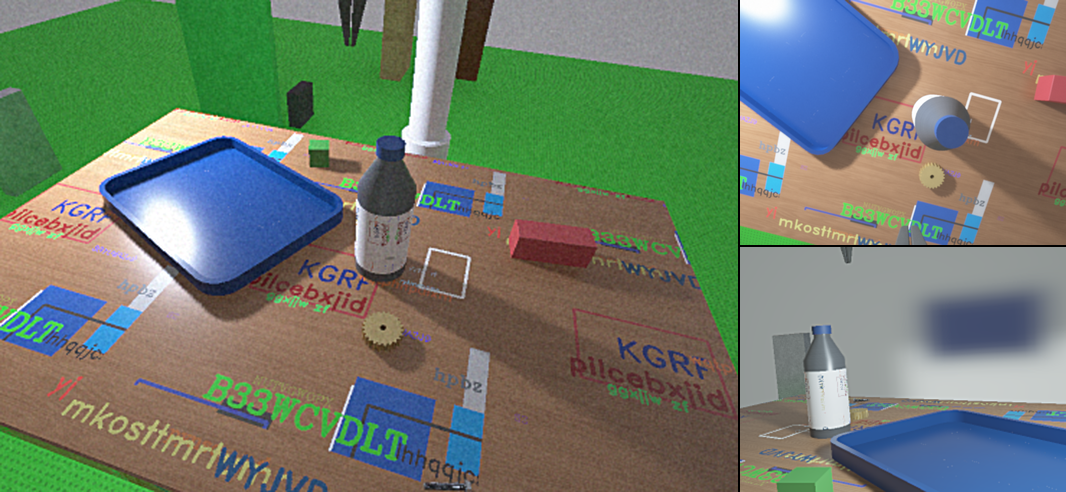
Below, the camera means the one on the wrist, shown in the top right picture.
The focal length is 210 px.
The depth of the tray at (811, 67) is 35.1 cm.
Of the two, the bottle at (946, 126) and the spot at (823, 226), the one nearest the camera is the bottle at (946, 126).
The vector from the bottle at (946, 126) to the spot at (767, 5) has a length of 35.3 cm.
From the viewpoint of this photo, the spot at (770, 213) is 39.4 cm away.
